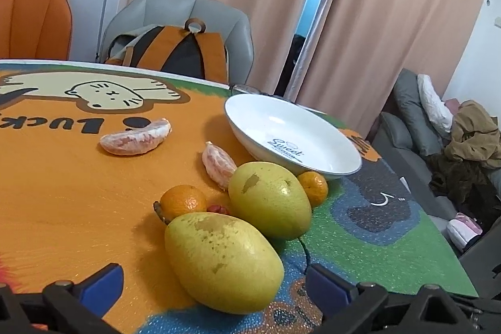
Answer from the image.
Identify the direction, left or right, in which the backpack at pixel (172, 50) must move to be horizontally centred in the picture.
right
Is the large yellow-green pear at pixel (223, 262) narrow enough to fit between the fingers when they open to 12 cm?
yes
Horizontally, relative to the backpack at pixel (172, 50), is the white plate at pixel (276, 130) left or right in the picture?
right
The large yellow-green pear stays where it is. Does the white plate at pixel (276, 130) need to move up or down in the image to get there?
down
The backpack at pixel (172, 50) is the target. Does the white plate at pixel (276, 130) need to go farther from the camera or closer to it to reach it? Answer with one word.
farther
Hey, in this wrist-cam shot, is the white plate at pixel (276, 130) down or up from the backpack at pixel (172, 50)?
down
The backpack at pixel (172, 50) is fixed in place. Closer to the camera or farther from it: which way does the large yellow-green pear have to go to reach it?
farther
